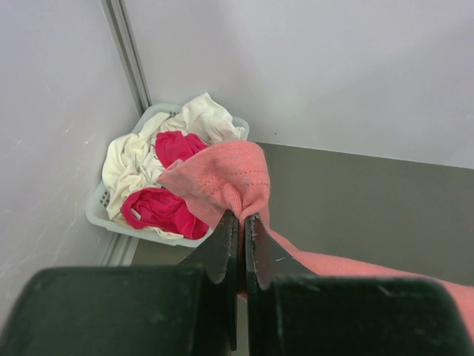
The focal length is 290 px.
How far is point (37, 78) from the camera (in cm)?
40.6
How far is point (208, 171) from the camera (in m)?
0.137
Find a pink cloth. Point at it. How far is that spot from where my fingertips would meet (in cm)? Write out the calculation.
Where the fingertips would meet: pixel (242, 215), depth ≈ 14.9 cm
Pink cloth: pixel (173, 146), depth ≈ 58.1 cm
Forward = object depth - fingertip depth = 58.1 - 14.9 = 43.2 cm
Right of the fingertips ≈ -13.6 cm
Down from the fingertips ≈ -8.3 cm
Distance = √(forward² + right² + down²) = √(43.2² + (-13.6)² + (-8.3)²) = 46.0 cm
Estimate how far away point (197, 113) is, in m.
0.689
